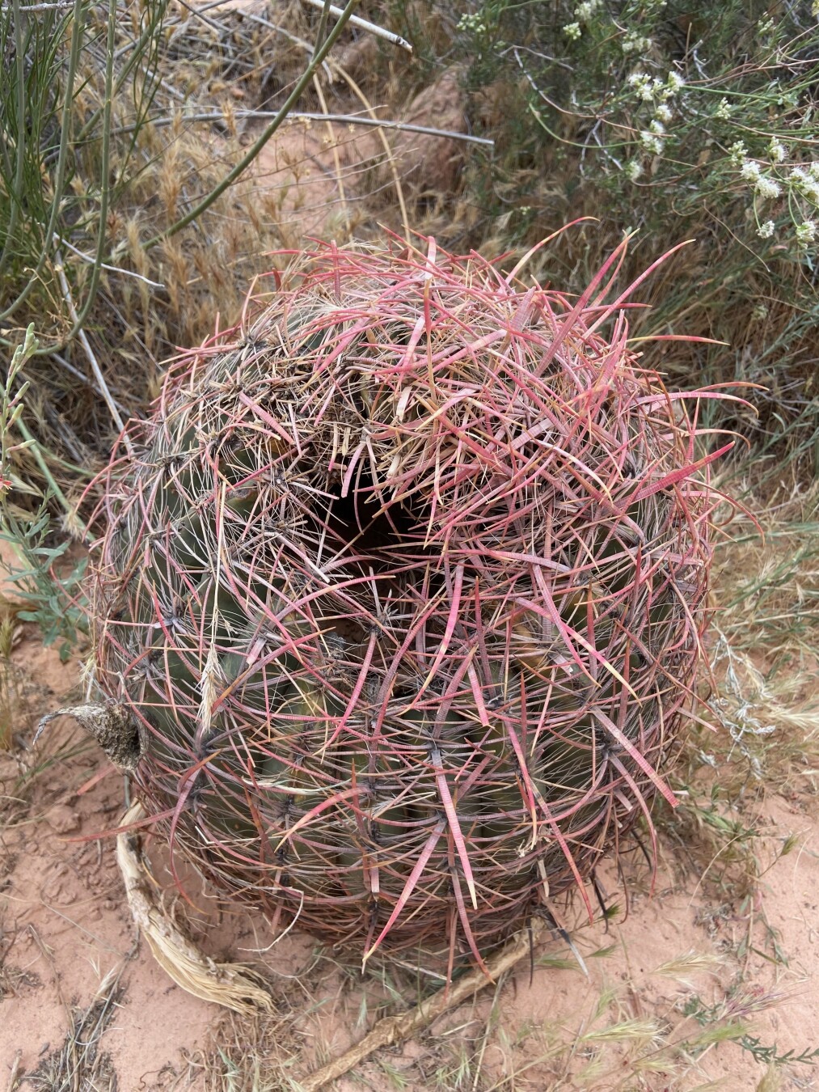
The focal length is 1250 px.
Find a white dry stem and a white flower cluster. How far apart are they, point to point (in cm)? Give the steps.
White dry stem: pixel (176, 944), depth ≈ 77.8 cm
White flower cluster: pixel (660, 112), depth ≈ 93.7 cm
Difference across the image ≈ 66.5 cm
Depth difference = 93.7 - 77.8 = 15.9 cm
Total distance = sqrt(difference across the image^2 + depth difference^2) = sqrt(66.5^2 + 15.9^2) = 68.4 cm
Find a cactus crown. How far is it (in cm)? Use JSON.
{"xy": [405, 594], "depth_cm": 64.7}
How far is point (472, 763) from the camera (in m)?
0.628
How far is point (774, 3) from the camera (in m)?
1.039
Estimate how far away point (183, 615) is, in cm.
65.7
